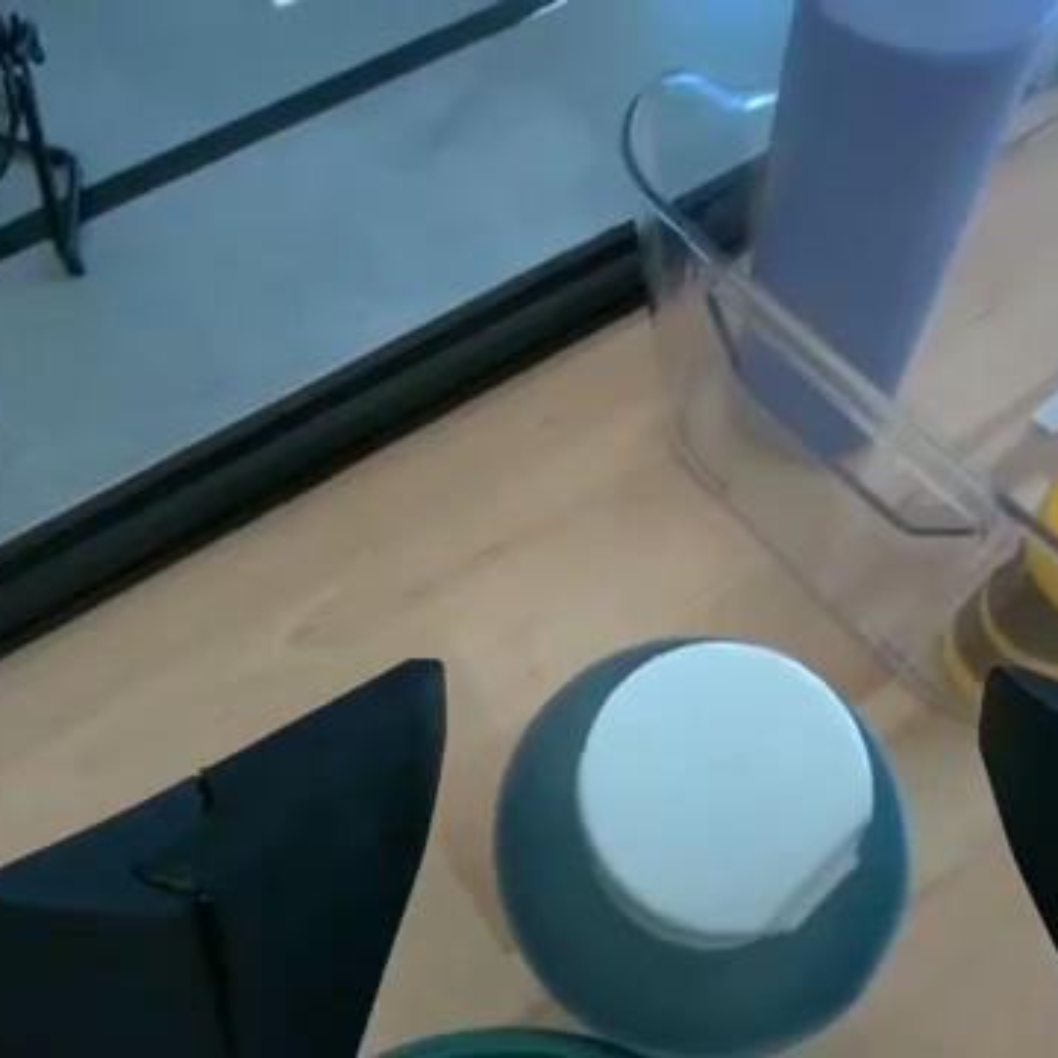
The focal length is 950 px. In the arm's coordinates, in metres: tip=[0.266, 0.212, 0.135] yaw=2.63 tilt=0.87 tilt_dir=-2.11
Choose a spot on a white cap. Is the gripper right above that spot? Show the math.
White cap: pixel (700, 809)
Spot straight below the gripper: (711, 704)
Offset right in the picture ≈ -0.003 m
Offset up in the picture ≈ -0.017 m
Picture right, in the arm's axes = (cos(yaw), sin(yaw)) = (cos(2.63), sin(2.63)) = (-0.872, 0.490)
Picture up, in the arm's axes = (-sin(yaw), cos(yaw)) = (-0.490, -0.872)
Move = offset right · picture right + offset up · picture up = -0.003 · (-0.872, 0.490) + (-0.017) · (-0.490, -0.872) = (0.011, 0.013) m
Target = tip + move = (0.266, 0.212) + (0.011, 0.013) = (0.277, 0.225) m
Distance to move = √(0.011² + 0.013²) = 0.017 m
Lined up (within 0.02 m)? 0.017 < 0.02, so yes
